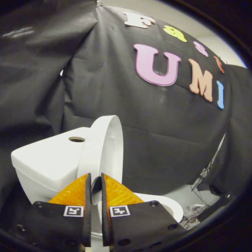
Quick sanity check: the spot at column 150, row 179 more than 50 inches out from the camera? Nope
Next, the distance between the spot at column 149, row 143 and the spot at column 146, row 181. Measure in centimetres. Approximately 35.2 centimetres
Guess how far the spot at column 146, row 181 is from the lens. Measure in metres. Approximately 0.764 metres
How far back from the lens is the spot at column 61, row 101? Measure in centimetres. Approximately 46.8 centimetres
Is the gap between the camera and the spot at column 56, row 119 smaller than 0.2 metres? Nope
